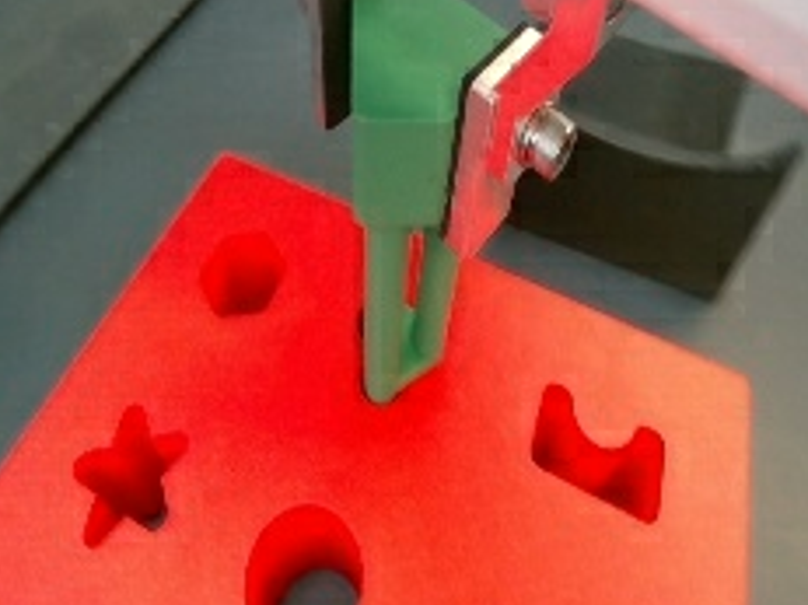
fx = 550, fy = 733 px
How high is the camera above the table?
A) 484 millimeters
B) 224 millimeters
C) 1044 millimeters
B
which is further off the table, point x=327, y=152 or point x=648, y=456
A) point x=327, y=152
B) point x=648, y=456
B
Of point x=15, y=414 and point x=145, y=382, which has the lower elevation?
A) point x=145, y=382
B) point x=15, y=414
B
